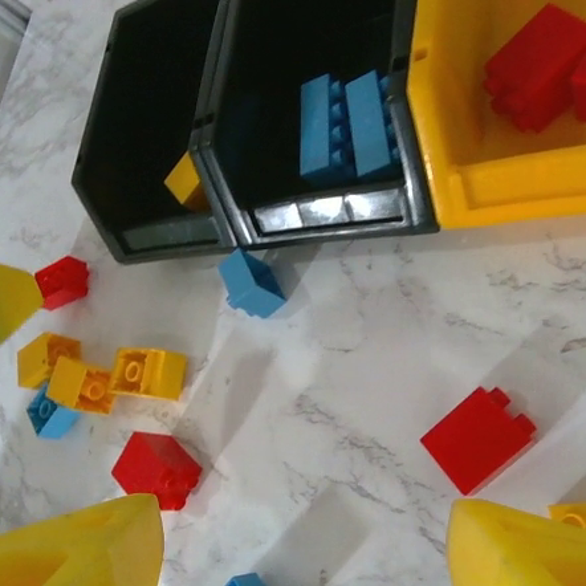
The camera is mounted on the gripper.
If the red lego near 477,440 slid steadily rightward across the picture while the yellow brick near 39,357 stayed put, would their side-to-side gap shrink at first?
No
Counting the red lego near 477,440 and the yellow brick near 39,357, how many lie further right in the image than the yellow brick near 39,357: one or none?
One
